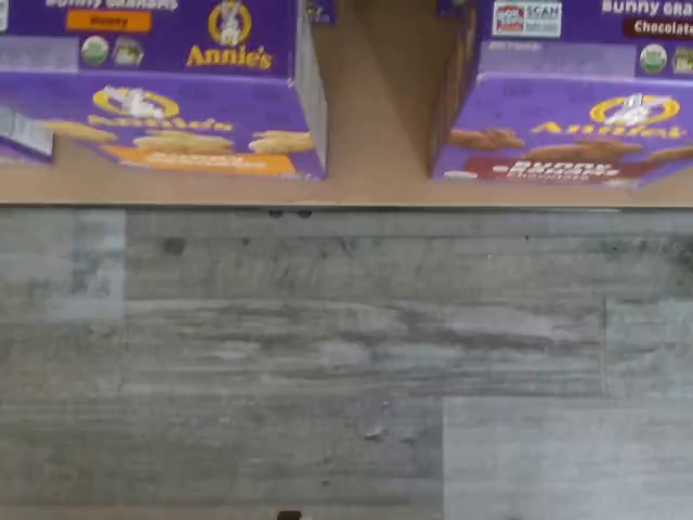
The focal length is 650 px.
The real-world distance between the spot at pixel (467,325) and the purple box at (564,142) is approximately 21.1 centimeters.
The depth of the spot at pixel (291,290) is 50.7 centimeters.
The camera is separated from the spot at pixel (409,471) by 49.8 centimeters.
